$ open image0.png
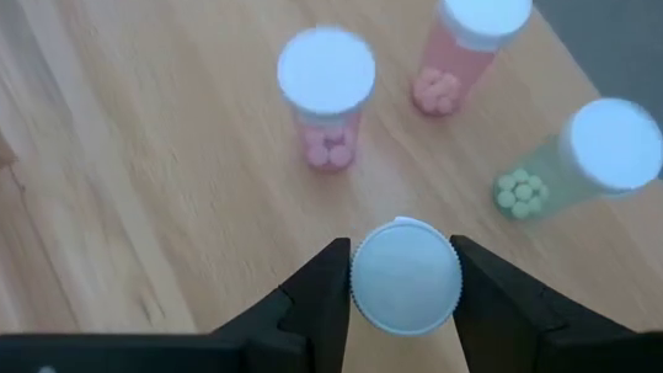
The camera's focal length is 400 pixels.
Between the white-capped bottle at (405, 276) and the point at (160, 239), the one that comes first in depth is the white-capped bottle at (405, 276).
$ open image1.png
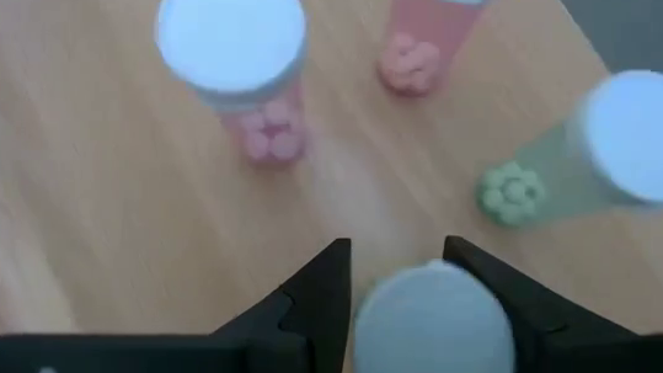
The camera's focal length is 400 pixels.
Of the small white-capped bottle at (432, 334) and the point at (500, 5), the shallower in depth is the small white-capped bottle at (432, 334).
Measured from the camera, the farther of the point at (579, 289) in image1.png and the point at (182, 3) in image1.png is the point at (579, 289) in image1.png.
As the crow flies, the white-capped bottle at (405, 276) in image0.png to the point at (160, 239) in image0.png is 11 cm.
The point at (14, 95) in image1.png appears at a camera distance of 13 cm.
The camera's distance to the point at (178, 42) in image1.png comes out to 7 cm.
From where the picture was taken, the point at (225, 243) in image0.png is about 16 cm away.
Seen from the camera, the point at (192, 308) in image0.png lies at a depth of 15 cm.
